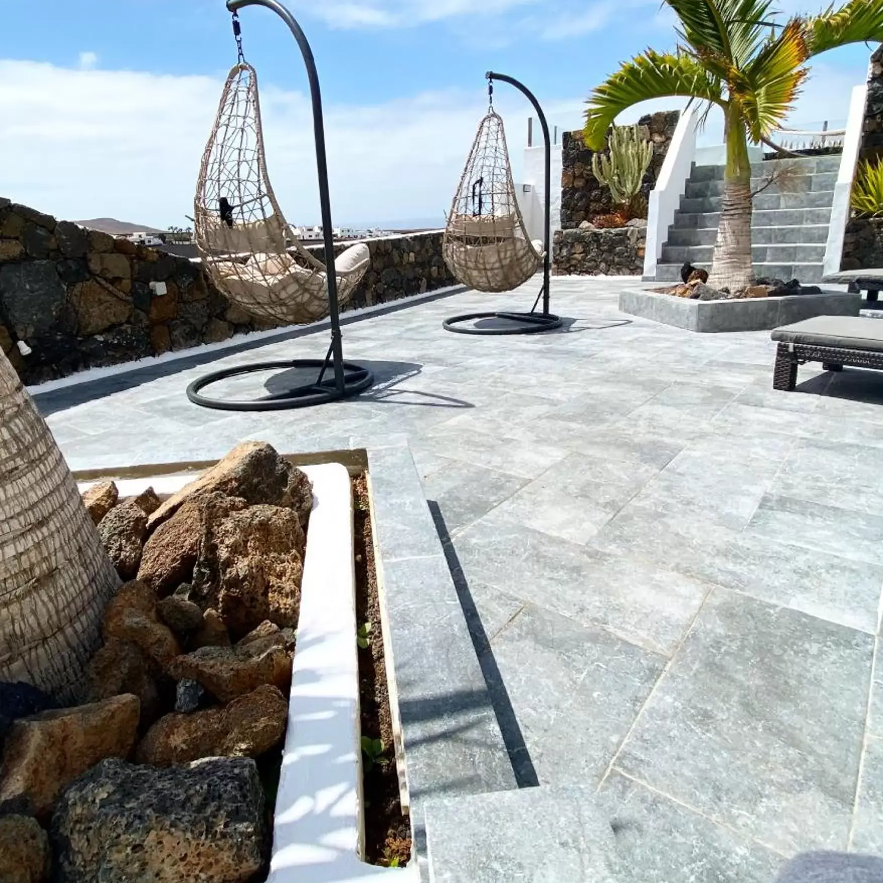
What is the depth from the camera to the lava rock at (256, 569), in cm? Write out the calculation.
Edge pixels: (247, 505), (247, 633)
Real size across the view ≈ 29.2 cm
Size in pixels = 633 − 505 = 128 px
Focal length ≈ 640 px
Depth = focal length × real size / size in pixels = 640 × 29.2 / 128 = 146.0 cm
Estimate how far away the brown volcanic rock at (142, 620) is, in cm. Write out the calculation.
Edge pixels: (106, 608), (181, 651)
Real size across the view ≈ 16.7 cm
Size in pixels = √((181 − 106)² + (651 − 608)²) = 86 px
Depth = focal length × real size / size in pixels = 640 × 16.7 / 86 = 124.3 cm
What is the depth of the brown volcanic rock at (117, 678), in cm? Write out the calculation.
Edge pixels: (105, 641), (146, 725)
Real size across the view ≈ 16.9 cm
Size in pixels = √((146 − 105)² + (725 − 641)²) = 93 px
Depth = focal length × real size / size in pixels = 640 × 16.9 / 93 = 116.3 cm
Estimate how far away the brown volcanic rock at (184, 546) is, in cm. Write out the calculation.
Edge pixels: (219, 492), (148, 586)
Real size across the view ≈ 28.0 cm
Size in pixels = √((219 − 148)² + (586 − 492)²) = 118 px
Depth = focal length × real size / size in pixels = 640 × 28.0 / 118 = 151.9 cm
